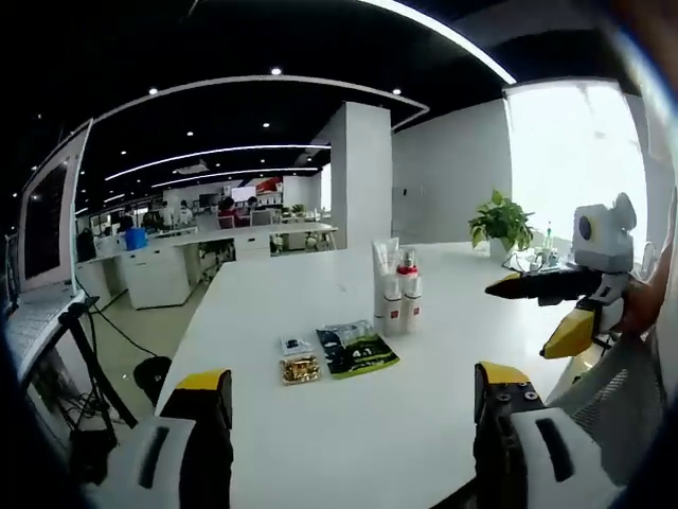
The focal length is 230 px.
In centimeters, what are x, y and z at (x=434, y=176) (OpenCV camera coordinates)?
(123.0, -131.1, 287.5)

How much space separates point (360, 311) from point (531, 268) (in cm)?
89.5

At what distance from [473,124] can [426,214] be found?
1.530 m

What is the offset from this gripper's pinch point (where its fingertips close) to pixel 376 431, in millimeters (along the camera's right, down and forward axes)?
(35, 143, 89)

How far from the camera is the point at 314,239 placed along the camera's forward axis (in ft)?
15.043

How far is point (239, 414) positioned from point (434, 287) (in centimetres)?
61.6

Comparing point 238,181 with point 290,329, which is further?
point 238,181

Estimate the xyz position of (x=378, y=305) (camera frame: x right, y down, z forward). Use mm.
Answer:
(56, 74, 426)

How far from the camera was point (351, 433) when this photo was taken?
0.212m

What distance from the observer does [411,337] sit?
1.352 feet

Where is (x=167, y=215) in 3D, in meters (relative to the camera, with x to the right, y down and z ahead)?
(-3.924, -1.120, 3.562)

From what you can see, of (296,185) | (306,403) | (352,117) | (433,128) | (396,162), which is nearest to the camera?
(306,403)

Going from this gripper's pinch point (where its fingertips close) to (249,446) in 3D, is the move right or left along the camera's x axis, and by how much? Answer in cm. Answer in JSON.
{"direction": "left", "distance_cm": 11.2}

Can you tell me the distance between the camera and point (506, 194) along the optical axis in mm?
1983

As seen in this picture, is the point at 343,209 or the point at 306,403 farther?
the point at 343,209

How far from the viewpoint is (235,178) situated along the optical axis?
4.804m

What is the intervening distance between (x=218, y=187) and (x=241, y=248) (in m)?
3.789

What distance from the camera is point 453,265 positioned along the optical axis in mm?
915

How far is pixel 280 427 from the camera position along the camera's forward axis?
212 mm

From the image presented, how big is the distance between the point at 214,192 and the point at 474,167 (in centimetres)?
560.9

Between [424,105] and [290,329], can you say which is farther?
[424,105]

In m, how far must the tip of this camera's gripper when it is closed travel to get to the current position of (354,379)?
0.217

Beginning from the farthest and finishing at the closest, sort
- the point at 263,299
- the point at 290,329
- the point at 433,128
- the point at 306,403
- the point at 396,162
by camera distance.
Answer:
the point at 396,162 → the point at 433,128 → the point at 263,299 → the point at 290,329 → the point at 306,403

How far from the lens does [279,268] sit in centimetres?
86.6

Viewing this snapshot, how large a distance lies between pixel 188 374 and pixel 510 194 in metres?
2.852

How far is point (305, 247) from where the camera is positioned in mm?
4601

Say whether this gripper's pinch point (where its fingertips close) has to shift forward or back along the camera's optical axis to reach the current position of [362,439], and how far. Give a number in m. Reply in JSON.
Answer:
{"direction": "forward", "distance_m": 0.078}
